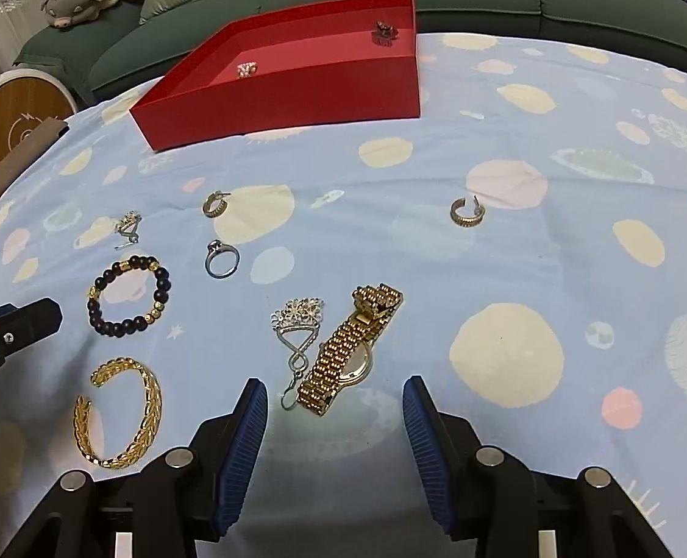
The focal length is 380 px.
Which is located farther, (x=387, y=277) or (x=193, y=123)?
(x=193, y=123)

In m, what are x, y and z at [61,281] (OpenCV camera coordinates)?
(-0.210, 0.001, 0.223)

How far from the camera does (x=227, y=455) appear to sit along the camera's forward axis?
0.080 m

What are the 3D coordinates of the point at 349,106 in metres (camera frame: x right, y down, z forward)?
(0.005, -0.121, 0.244)

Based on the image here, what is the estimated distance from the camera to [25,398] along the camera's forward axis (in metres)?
0.166

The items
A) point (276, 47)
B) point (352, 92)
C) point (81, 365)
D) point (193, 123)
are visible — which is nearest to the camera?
point (81, 365)

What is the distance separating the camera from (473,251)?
0.170 m

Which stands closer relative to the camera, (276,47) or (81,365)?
(81,365)

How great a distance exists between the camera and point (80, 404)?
0.506 feet

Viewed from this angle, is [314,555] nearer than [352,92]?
Yes

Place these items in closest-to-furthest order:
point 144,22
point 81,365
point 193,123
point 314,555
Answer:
point 314,555 → point 81,365 → point 193,123 → point 144,22

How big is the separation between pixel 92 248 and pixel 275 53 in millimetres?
311

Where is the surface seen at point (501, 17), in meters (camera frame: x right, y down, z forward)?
(0.371, -0.607, 0.657)

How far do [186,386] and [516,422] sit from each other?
14.0 cm

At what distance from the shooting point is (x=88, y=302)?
202mm

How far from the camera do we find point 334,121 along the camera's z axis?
0.838ft

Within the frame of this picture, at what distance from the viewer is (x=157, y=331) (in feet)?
0.584

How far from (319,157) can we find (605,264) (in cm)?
18.1

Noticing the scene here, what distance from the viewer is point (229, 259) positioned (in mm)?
197

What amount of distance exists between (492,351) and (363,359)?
0.172 ft

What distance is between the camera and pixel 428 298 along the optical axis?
159mm

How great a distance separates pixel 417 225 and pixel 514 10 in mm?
827

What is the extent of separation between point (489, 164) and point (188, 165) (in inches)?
8.66
